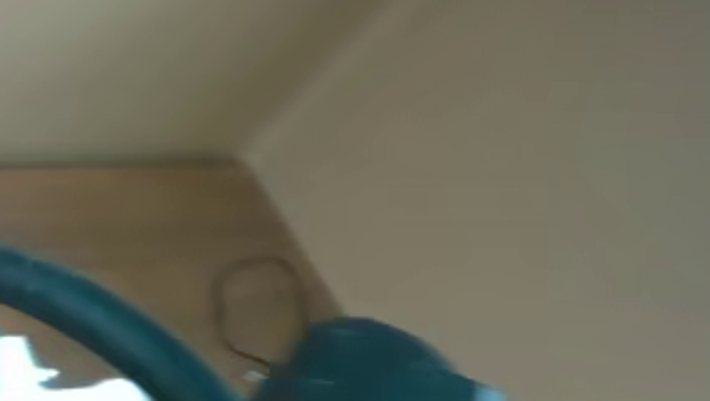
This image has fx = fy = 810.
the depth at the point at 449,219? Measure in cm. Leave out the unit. 98.5
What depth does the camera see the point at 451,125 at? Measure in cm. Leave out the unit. 97.8
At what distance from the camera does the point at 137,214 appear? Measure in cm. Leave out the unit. 91.8
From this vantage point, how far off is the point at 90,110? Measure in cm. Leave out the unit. 85.7
